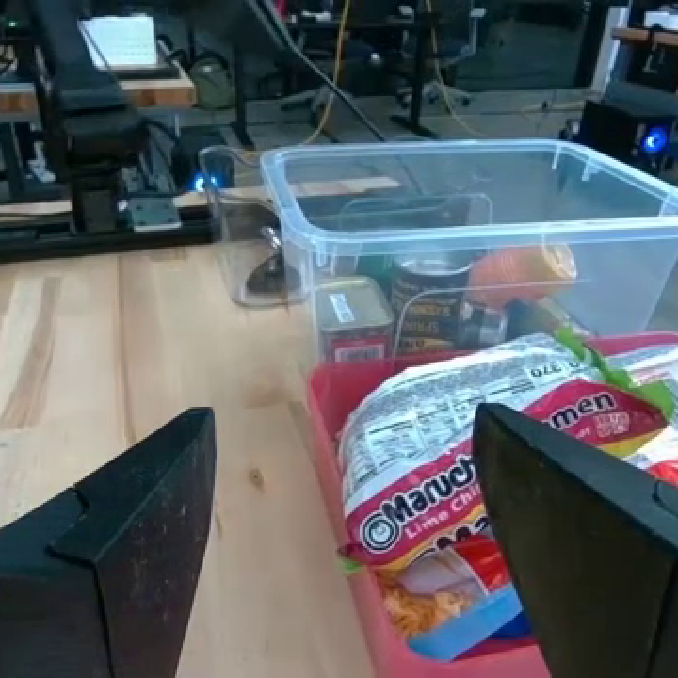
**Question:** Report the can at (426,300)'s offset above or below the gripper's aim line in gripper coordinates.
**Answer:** 5.0 centimeters down

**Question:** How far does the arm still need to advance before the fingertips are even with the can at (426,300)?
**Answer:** approximately 25.0 centimeters

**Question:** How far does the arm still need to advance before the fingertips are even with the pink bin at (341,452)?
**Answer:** approximately 14.5 centimeters

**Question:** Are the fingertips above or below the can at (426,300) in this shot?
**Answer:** below

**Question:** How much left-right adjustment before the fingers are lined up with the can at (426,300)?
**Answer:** 6.2 centimeters right

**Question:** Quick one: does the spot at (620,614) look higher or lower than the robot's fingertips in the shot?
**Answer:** lower

